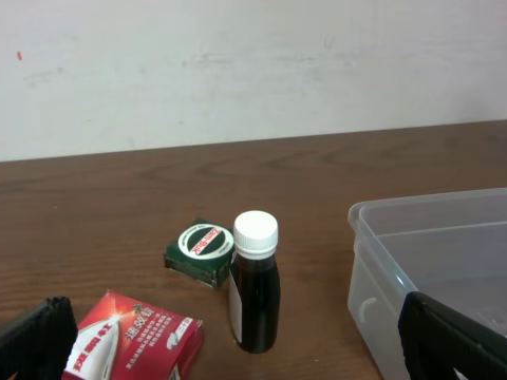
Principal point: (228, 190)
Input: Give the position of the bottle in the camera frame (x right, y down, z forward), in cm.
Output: (1.8, 6.0, 23.5)
